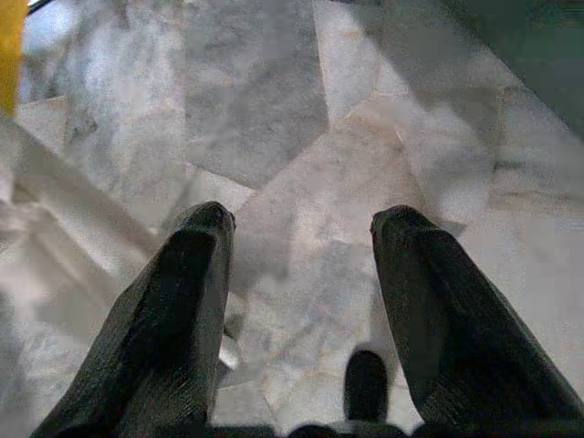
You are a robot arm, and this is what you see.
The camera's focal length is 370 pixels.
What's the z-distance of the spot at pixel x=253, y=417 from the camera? 62.9 cm
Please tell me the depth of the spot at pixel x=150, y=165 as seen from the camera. 79.6 cm
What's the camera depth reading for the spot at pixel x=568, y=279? 57.7 cm
